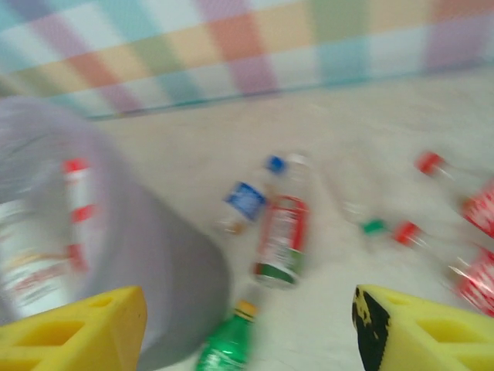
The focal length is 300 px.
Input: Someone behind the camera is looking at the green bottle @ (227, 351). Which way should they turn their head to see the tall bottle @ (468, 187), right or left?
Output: Right.
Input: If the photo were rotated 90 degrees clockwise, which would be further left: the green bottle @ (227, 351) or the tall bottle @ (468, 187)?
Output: The green bottle.
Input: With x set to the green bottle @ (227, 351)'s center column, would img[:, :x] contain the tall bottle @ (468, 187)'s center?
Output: No.
